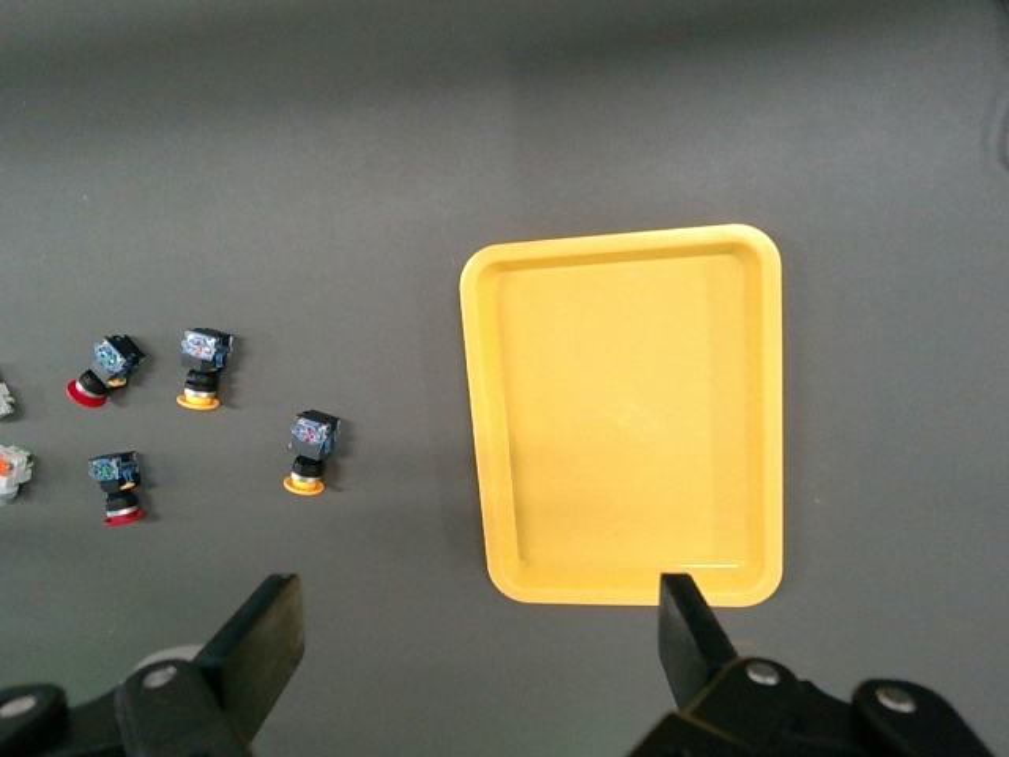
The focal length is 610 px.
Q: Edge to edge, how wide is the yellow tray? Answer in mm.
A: 262
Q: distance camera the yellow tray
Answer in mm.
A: 544
